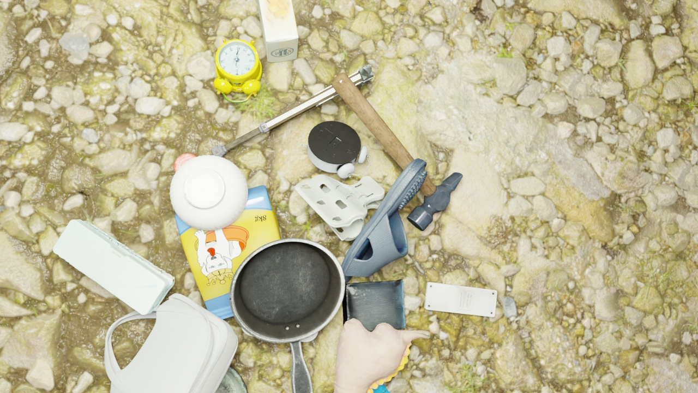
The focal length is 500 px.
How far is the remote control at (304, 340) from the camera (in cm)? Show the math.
Edge pixels: (243, 333), (316, 337)
Actual size parallel to the image plane ≈ 13.0 cm
Size in the image = √((316 - 243)² + (337 - 333)²) = 73 px
Depth = focal length · actual size / size in the image = 500 · 13.0 / 73 = 89.0 cm
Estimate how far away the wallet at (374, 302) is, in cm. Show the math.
Edge pixels: (343, 305), (404, 305)
Actual size parallel to the image plane ≈ 11.1 cm
Size in the image = 404 - 343 = 61 px
Depth = focal length · actual size / size in the image = 500 · 11.1 / 61 = 91.0 cm
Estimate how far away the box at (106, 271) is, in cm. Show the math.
Edge pixels: (61, 233), (162, 301)
Actual size parallel to the image plane ≈ 20.1 cm
Size in the image = √((162 - 61)² + (301 - 233)²) = 122 px
Depth = focal length · actual size / size in the image = 500 · 20.1 / 122 = 82.4 cm
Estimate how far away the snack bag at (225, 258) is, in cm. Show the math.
Edge pixels: (176, 214), (210, 311)
Actual size parallel to the image plane ≈ 17.5 cm
Size in the image = √((210 - 176)² + (311 - 214)²) = 103 px
Depth = focal length · actual size / size in the image = 500 · 17.5 / 103 = 85.0 cm
